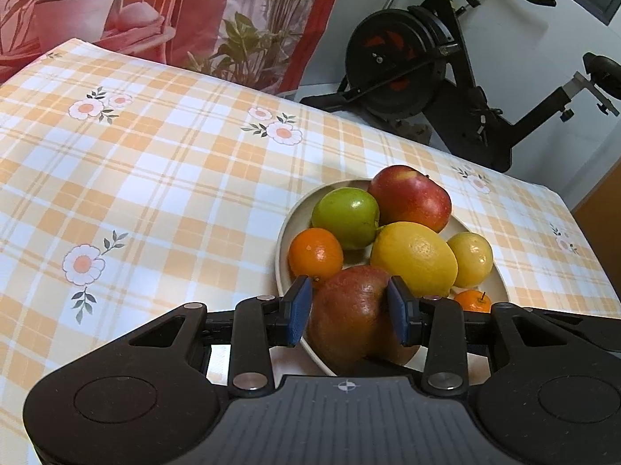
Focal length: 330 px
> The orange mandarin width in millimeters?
35 mm
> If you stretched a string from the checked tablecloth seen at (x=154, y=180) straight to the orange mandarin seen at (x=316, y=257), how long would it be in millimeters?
143 mm
